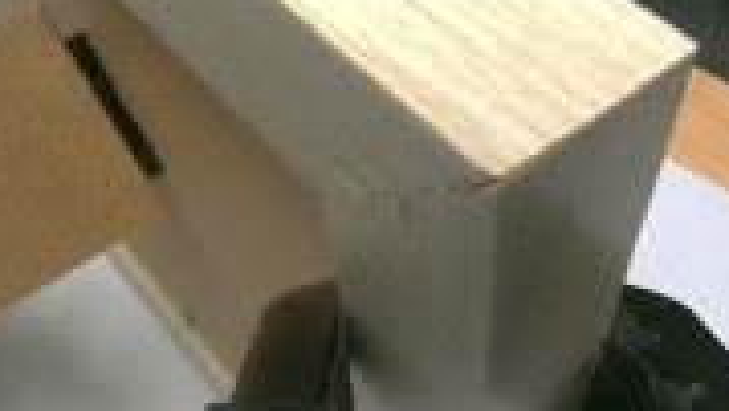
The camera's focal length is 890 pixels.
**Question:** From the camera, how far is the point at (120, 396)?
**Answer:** Looks like 265 mm.

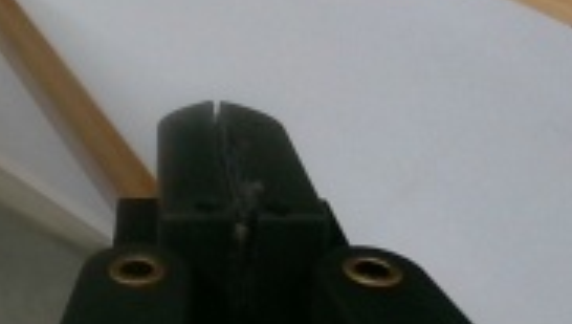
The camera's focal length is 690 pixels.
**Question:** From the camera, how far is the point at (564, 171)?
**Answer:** Looks like 292 mm.

